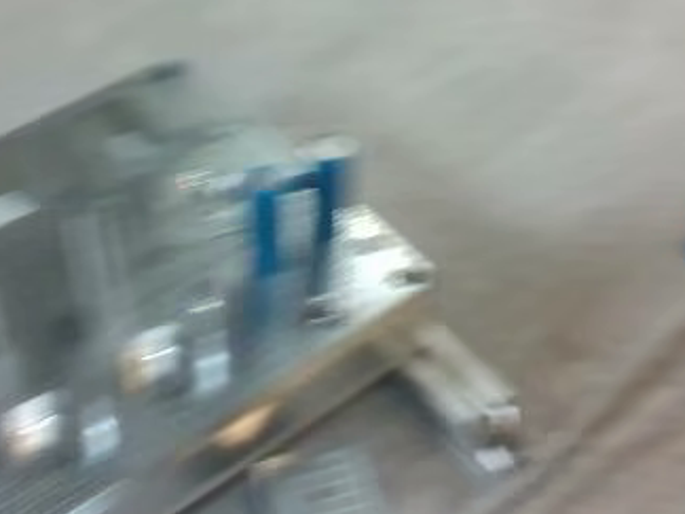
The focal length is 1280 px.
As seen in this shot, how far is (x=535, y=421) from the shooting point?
54.6cm

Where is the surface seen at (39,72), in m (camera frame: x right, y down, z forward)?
(-0.162, -0.098, 0.683)

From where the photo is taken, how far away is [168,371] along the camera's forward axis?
1.608 feet

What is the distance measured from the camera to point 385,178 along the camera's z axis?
639 mm

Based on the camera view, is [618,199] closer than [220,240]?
No

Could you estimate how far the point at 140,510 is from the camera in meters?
0.472

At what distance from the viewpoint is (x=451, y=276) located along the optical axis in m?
0.598

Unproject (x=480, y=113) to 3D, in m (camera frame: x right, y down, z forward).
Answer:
(0.073, -0.075, 0.672)

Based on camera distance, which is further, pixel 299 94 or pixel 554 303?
pixel 299 94

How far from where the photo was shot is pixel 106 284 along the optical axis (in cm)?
51.3

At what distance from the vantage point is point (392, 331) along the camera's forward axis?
52.1 cm

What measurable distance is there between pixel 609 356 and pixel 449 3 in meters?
0.258

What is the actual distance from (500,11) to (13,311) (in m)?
0.354

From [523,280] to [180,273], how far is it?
0.551ft

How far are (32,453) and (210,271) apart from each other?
10.2 centimetres

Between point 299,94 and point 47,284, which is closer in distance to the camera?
point 47,284

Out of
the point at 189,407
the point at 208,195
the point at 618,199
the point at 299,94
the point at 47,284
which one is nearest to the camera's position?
the point at 189,407

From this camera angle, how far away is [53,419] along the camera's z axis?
1.554 ft

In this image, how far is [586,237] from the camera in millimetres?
616

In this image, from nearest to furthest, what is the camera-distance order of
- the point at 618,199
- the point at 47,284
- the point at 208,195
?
the point at 47,284 < the point at 208,195 < the point at 618,199

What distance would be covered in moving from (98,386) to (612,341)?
9.05 inches

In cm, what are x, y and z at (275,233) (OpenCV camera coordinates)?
(-2.6, -0.9, 50.7)

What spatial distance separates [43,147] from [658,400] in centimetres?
28.8
